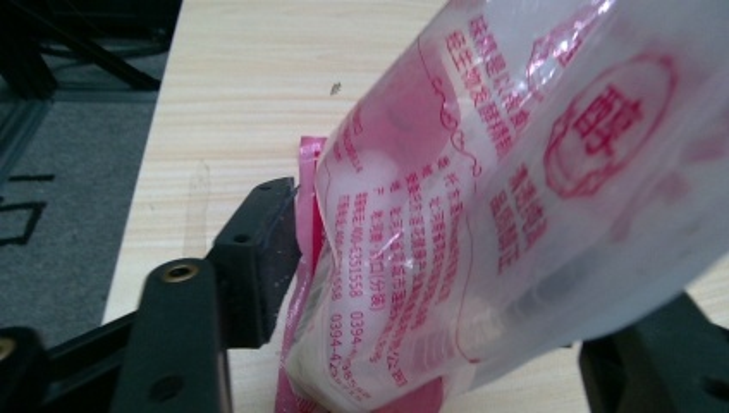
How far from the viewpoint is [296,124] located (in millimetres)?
228

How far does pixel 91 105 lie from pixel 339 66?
3.766 feet

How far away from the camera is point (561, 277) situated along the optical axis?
0.198ft

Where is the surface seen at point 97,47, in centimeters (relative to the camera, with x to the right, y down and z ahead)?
(-74.4, -44.4, 103.1)

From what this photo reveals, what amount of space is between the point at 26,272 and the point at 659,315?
3.433ft

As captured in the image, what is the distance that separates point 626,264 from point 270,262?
0.222 ft

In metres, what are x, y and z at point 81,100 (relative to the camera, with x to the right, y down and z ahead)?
(-0.838, -0.314, 1.096)

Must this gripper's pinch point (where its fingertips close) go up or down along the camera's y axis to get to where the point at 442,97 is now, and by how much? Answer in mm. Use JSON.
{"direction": "up", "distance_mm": 29}

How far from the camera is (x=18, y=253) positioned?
0.796 m

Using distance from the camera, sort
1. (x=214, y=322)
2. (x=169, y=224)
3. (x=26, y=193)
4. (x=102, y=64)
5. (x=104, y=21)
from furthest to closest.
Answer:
(x=104, y=21) > (x=102, y=64) > (x=26, y=193) > (x=169, y=224) > (x=214, y=322)

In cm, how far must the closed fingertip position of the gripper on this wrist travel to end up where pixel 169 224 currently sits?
12.0

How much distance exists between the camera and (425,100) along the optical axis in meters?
0.095

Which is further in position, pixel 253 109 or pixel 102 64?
pixel 102 64

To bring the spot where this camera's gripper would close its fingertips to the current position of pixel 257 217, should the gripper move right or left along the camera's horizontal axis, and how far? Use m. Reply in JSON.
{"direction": "left", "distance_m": 0.035}

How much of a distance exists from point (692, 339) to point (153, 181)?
20.9cm

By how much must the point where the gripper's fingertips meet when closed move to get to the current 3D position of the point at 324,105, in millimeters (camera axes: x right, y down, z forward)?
(-36, -68, 132)

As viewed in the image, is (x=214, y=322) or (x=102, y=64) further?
(x=102, y=64)

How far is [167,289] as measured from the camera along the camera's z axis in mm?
70

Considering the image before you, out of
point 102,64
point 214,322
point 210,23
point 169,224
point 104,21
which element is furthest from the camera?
point 104,21

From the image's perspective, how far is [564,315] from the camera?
2.40 inches

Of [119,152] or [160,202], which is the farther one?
[119,152]

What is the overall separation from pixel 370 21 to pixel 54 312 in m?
0.833

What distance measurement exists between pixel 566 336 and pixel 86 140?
4.112 ft

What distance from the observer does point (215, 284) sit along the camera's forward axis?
0.073 meters

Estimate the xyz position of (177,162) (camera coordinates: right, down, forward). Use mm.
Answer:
(-100, -24, 199)

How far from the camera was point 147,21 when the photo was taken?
4.058 ft

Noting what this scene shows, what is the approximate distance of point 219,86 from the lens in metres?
0.241
